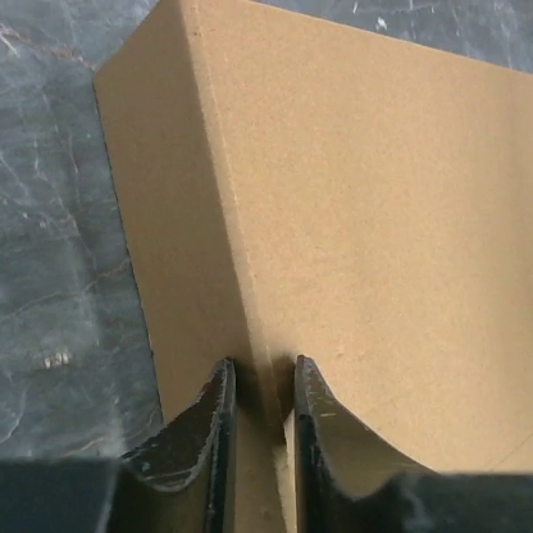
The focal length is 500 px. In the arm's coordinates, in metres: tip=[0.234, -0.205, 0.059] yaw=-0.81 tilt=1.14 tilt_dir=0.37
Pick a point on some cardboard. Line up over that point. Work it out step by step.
Cardboard: pixel (349, 197)
Where the gripper would land: (269, 371)
Gap right in the picture: about 0.027 m
Gap up in the picture: about 0.057 m
Picture right, in the arm's axes = (cos(yaw), sin(yaw)) = (cos(-0.81), sin(-0.81)) = (0.689, -0.724)
Picture up, in the arm's axes = (-sin(yaw), cos(yaw)) = (0.724, 0.689)
Move = gap right * picture right + gap up * picture up = 0.027 * (0.689, -0.724) + 0.057 * (0.724, 0.689) = (0.060, 0.020) m
New position = tip + move = (0.234, -0.205) + (0.060, 0.020) = (0.294, -0.185) m
Distance to move = sqrt(0.060^2 + 0.020^2) = 0.063 m
Lined up to begin with (within 0.02 m)? 0.063 >= 0.02, so no
